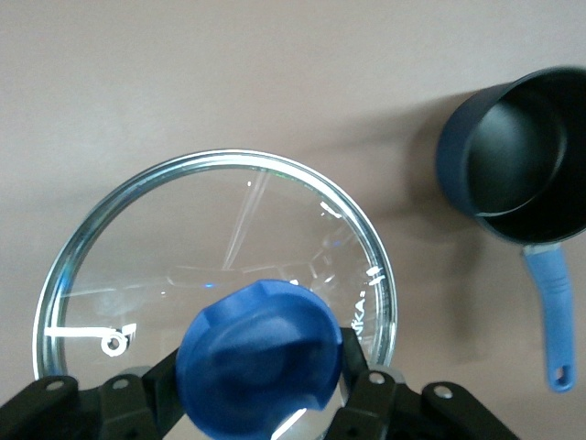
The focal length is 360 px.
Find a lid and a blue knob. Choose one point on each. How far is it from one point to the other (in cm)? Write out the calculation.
Lid: pixel (208, 224), depth ≈ 42.3 cm
Blue knob: pixel (259, 357), depth ≈ 12.4 cm
Offset in the image plane ≈ 10.3 cm
Depth offset = 42.3 - 12.4 = 29.9 cm
Distance = √(offset in the image plane² + depth offset²) = √(10.3² + 29.9²) = 31.6 cm
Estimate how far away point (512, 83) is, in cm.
32.9
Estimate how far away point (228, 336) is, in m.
0.121
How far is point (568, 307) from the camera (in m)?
0.381
